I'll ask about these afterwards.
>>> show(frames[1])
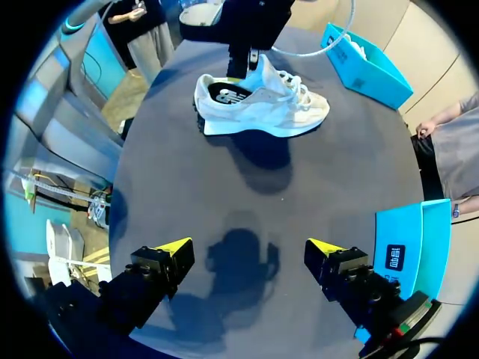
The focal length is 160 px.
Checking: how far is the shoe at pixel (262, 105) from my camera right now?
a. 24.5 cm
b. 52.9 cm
a. 24.5 cm
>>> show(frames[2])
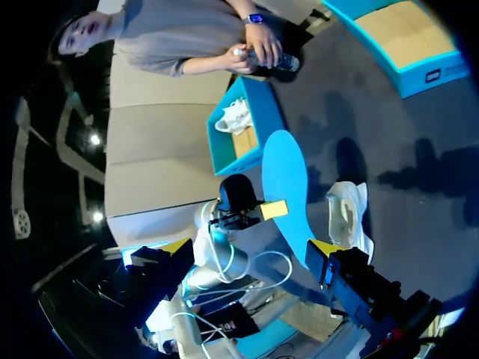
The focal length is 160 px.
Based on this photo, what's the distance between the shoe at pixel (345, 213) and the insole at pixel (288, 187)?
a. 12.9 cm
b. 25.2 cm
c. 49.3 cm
b. 25.2 cm
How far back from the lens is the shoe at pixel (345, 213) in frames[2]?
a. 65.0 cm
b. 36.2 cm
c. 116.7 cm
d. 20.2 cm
b. 36.2 cm
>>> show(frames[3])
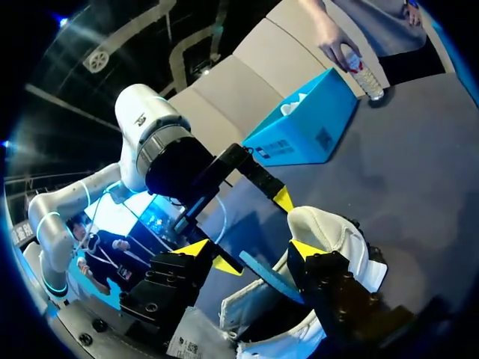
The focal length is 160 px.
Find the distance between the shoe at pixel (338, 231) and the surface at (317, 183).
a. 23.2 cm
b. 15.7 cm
a. 23.2 cm
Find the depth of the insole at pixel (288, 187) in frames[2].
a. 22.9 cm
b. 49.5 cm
a. 22.9 cm
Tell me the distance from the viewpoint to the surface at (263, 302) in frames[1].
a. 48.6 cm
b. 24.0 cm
b. 24.0 cm
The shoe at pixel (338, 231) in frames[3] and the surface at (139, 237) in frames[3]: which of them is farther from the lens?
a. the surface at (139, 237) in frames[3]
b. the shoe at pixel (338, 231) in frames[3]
a. the surface at (139, 237) in frames[3]
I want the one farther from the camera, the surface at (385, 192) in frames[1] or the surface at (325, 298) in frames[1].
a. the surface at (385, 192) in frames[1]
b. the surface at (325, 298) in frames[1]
a. the surface at (385, 192) in frames[1]
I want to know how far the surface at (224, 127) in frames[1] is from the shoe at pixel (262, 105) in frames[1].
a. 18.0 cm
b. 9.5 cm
b. 9.5 cm
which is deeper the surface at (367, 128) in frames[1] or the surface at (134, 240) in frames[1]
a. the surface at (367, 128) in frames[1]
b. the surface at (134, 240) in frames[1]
a. the surface at (367, 128) in frames[1]
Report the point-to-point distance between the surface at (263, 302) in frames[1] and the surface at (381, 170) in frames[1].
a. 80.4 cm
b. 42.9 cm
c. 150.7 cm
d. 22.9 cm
b. 42.9 cm
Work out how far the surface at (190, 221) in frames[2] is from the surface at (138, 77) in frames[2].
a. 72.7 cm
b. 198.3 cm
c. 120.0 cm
b. 198.3 cm
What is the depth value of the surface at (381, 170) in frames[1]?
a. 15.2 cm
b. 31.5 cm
b. 31.5 cm
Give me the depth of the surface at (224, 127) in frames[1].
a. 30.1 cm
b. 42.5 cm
a. 30.1 cm
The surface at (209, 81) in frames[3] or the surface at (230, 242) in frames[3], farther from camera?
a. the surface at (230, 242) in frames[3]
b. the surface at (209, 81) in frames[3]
b. the surface at (209, 81) in frames[3]
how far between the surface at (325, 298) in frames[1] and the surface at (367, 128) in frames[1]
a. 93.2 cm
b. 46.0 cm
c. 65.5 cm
b. 46.0 cm
